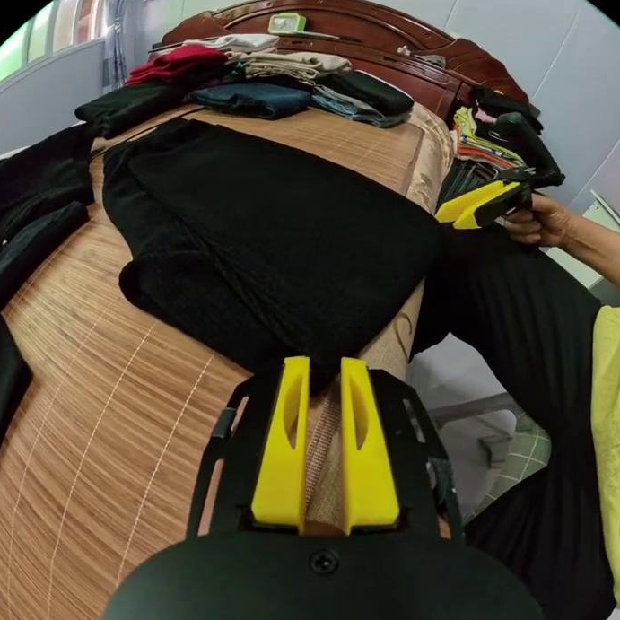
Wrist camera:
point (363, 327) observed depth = 26.8 centimeters
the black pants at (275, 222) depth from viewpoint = 34.0 centimeters
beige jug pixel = beige jug not found
